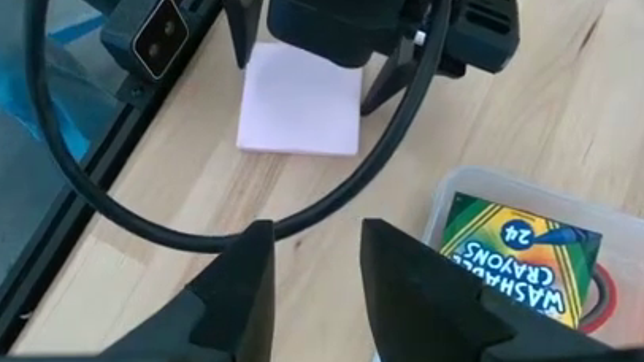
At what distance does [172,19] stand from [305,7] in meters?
0.15

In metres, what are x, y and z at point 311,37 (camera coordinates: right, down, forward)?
(-0.005, -0.058, 0.204)

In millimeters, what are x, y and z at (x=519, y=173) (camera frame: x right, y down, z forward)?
(117, -5, 318)

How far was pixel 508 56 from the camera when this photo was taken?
0.25 metres

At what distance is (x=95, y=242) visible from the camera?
31.4cm

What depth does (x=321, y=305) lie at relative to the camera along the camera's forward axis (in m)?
0.30

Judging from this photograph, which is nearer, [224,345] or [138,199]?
[224,345]

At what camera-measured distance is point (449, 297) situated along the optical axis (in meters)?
0.07

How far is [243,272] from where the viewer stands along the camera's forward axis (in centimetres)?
7.7

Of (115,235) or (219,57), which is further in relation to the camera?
(219,57)

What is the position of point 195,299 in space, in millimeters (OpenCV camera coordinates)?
(-17, 16, 68)

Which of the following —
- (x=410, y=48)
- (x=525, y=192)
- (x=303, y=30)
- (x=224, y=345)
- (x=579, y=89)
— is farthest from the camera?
(x=579, y=89)

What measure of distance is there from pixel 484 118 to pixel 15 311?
31.2cm

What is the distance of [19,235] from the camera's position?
1130 mm

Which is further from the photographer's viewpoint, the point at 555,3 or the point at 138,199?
the point at 555,3

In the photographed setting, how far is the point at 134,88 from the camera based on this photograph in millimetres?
334

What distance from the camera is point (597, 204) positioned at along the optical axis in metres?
0.31

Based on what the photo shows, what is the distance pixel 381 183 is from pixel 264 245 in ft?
0.77

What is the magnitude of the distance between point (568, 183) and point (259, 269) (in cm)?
28.3

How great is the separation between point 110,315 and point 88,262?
36 mm

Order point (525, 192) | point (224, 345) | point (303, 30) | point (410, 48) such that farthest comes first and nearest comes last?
point (525, 192) → point (410, 48) → point (303, 30) → point (224, 345)

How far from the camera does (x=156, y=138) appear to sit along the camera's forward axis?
13.08 inches
